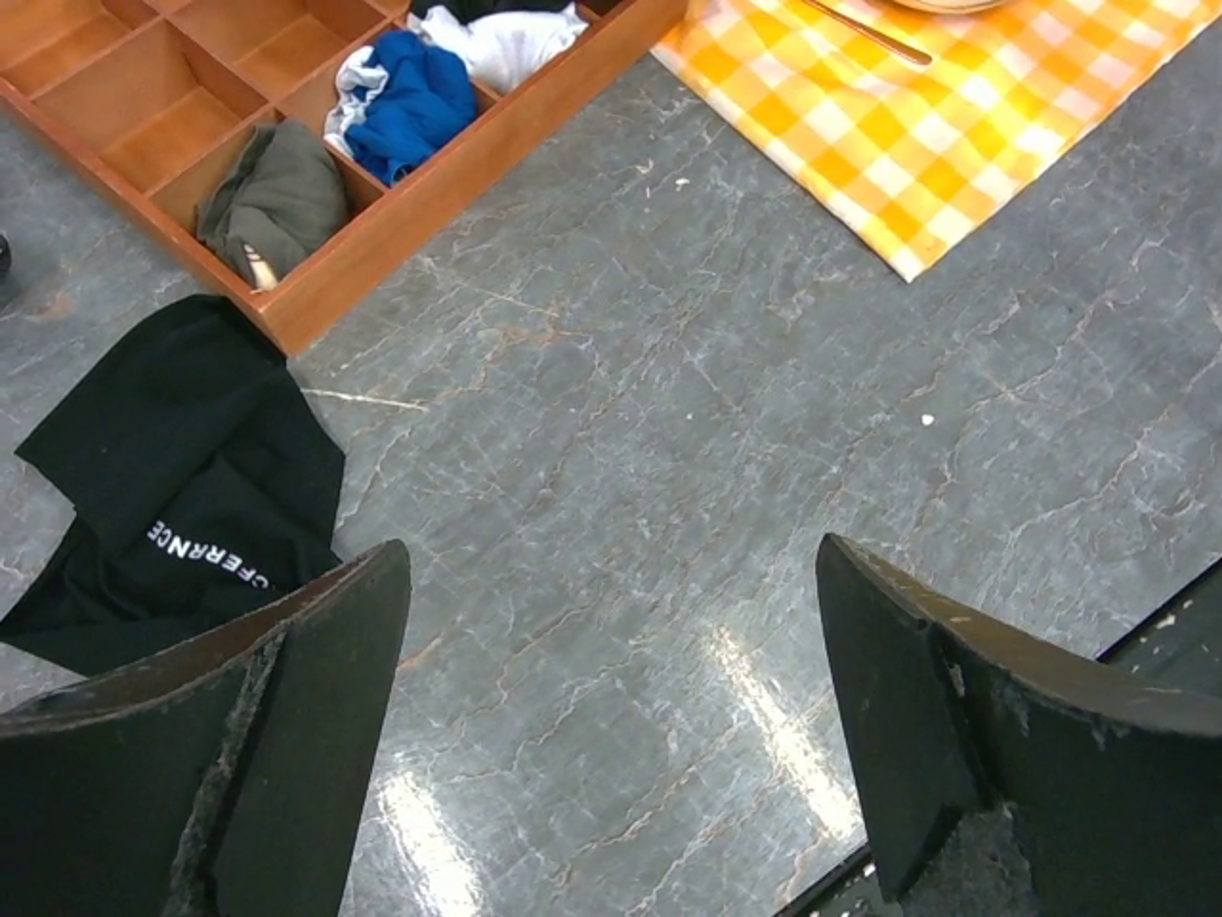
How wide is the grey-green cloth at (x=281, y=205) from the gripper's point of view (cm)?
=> 7.6 centimetres
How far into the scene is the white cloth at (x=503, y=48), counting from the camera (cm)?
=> 41.4 centimetres
